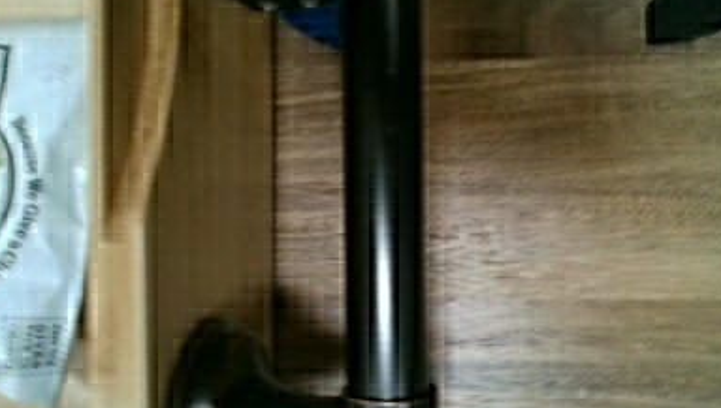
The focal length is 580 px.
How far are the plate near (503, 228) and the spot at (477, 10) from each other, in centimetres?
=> No plate visible
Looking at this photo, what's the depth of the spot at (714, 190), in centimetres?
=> Approximately 19.7 centimeters
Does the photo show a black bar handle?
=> Yes
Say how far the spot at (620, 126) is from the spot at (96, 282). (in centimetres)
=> Approximately 17.2 centimeters
